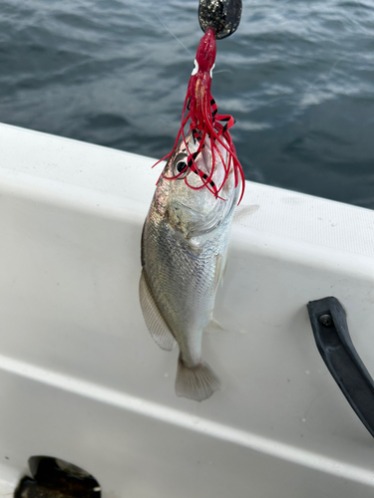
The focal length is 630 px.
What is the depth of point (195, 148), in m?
0.47
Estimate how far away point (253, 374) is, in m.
0.62
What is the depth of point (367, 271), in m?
0.54
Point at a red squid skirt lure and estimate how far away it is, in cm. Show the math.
Pixel: (206, 120)
Edges: (206, 30), (216, 195)
Size in pixels = sqrt((216 - 206)^2 + (195 - 30)^2) = 165 px
Actual size ≈ 11.5 cm
Distance from the camera = focal length * actual size / size in pixels = 630 * 11.5 / 165 = 43.9 cm
